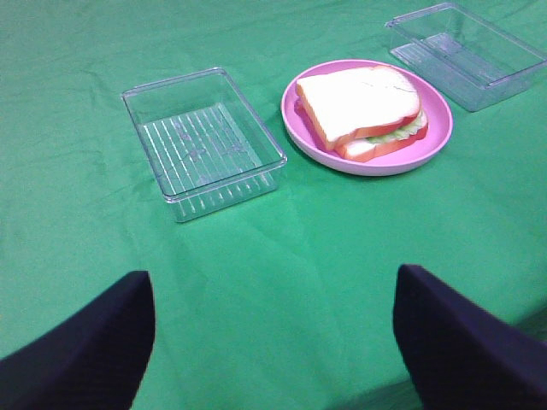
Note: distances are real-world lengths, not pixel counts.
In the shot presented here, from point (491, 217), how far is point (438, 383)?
1.360ft

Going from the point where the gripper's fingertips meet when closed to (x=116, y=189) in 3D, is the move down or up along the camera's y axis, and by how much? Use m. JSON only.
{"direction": "up", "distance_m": 0.028}

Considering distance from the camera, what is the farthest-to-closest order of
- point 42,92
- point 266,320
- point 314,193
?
point 42,92 > point 314,193 > point 266,320

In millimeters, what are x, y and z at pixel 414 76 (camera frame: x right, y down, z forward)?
(193, -149, 575)

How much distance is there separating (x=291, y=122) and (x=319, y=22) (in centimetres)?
28.6

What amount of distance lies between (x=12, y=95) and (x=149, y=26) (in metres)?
0.244

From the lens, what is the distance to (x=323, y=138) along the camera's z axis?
0.489m

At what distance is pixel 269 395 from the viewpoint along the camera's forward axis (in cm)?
33.5

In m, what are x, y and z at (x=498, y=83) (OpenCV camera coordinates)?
(0.290, -0.132, 0.545)

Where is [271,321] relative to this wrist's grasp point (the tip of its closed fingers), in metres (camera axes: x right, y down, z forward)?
(0.000, 0.088, 0.253)

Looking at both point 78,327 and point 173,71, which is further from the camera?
point 173,71

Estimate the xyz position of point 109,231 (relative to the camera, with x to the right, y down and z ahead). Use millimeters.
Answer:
(-166, 46, 435)

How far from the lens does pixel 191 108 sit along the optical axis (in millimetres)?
567

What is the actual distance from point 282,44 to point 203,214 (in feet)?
1.181

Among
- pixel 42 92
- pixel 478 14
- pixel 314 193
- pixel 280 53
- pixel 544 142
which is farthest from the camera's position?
pixel 478 14

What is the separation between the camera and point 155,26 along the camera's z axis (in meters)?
0.712

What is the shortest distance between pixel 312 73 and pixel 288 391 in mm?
403

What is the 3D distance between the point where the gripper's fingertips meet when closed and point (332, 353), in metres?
0.265

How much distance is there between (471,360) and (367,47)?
663 mm

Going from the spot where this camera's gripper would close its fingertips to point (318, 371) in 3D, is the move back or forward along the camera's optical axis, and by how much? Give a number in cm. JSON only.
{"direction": "forward", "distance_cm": 22.7}

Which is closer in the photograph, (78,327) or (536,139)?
(78,327)

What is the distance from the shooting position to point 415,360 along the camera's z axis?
0.107 m

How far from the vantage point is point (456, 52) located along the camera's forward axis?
0.675 m

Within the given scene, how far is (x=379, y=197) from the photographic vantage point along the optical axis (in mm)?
472

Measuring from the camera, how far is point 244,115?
20.74 inches

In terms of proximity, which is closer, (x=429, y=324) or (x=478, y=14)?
(x=429, y=324)

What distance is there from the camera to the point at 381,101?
0.520 meters
